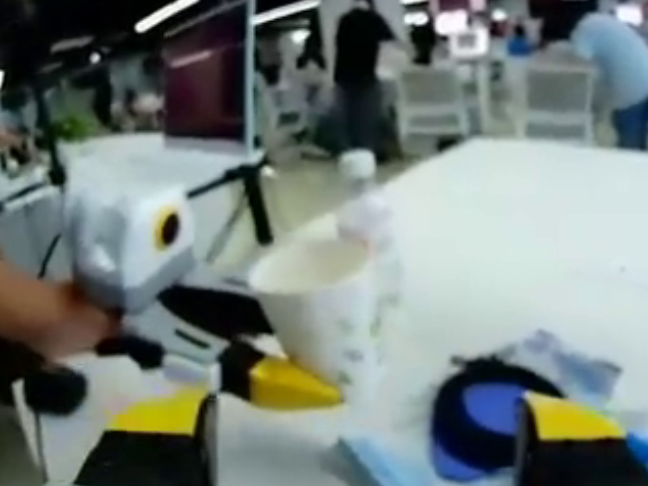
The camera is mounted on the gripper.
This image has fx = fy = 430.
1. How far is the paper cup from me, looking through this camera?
Somewhere near 208 millimeters.
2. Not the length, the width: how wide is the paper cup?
It's about 58 millimeters across.
